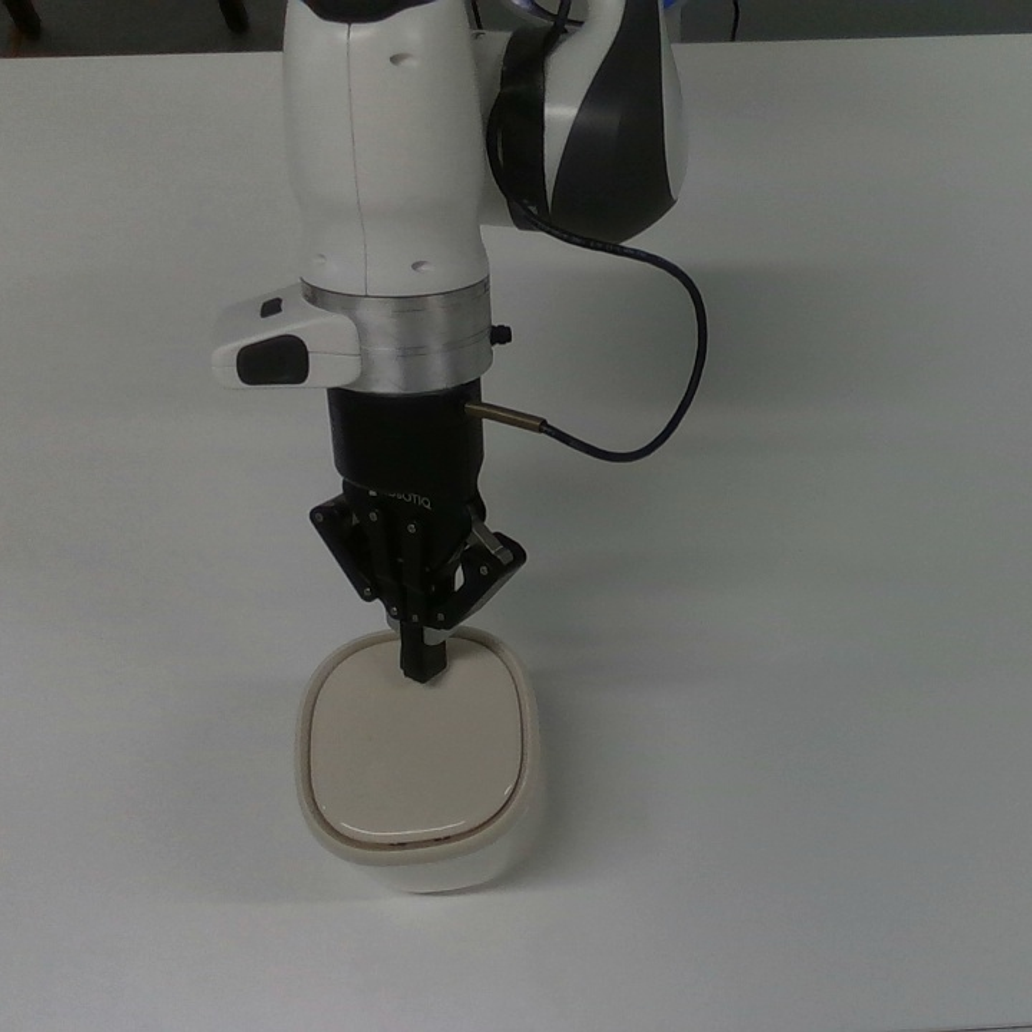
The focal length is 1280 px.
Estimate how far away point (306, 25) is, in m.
0.530
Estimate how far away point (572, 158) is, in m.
0.616
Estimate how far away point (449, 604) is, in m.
0.662
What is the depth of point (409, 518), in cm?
64.5
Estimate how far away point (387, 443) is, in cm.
60.8
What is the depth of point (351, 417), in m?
0.608
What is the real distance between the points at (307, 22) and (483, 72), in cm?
10.2
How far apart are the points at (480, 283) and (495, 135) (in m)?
0.077
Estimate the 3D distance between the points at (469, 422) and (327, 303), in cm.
9.0
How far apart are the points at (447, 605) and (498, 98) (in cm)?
25.4
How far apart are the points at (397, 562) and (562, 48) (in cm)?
27.3
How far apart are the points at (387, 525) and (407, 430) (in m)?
0.074
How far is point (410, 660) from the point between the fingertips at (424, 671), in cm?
1.7
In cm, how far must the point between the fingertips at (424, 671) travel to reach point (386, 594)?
5.5
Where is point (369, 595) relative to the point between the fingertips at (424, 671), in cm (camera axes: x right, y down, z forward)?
-2.6, -4.4, -2.1
